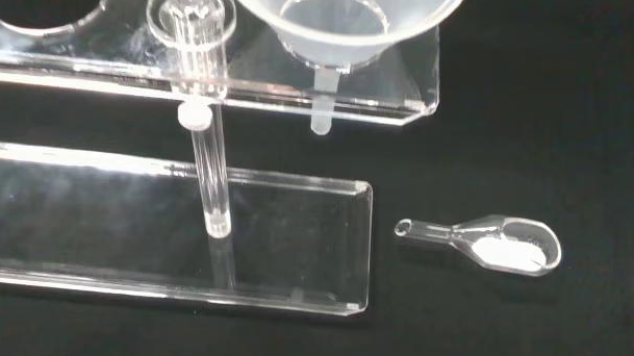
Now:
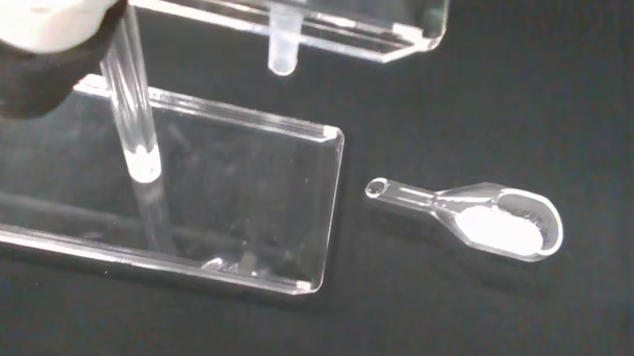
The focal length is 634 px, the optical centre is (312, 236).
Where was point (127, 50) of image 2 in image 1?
[213, 137]
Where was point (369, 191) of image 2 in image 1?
[397, 230]
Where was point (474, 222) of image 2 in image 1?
[487, 248]
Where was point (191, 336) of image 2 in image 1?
[266, 355]
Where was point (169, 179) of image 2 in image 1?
[236, 234]
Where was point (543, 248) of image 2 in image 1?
[547, 264]
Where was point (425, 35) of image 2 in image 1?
[426, 105]
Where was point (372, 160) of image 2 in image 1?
[396, 206]
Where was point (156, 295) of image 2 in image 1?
[236, 325]
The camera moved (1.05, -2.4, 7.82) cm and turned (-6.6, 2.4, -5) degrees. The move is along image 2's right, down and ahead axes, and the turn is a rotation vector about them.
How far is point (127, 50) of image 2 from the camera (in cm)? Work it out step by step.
Match in image 1: (213, 137)
Lens distortion: small
Corrected for the turn = (213, 137) rotated by (6.6, -2.4, 5) degrees = (195, 50)
Parallax in x = 195 − 127 = 68 px
Pixels from centre = 195 − 312 = -117 px
Depth = (focal length × move right − pixels from centre × move ahead) ÷ parallax = (634 × 1.05 − (-117) × 7.82) ÷ 68 = (665.7 − (-914.94)) ÷ 68 = 1580.64 ÷ 68 = 23.2 cm
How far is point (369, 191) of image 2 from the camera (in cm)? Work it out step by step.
Match in image 1: (397, 230)
Lens distortion: small
Corrected for the turn = (397, 230) rotated by (6.6, -2.4, 5) degrees = (374, 163)
Parallax in y = 163 − 191 = -28 px
Pixels from centre = 163 − 236 = -73 px
Depth = (focal length × move down − pixels from centre × move ahead) ÷ parallax = (634 × (-2.4) − (-73) × 7.82) ÷ (-28) = (-1521.6 − (-570.86)) ÷ (-28) = -950.74 ÷ (-28) = 34.0 cm
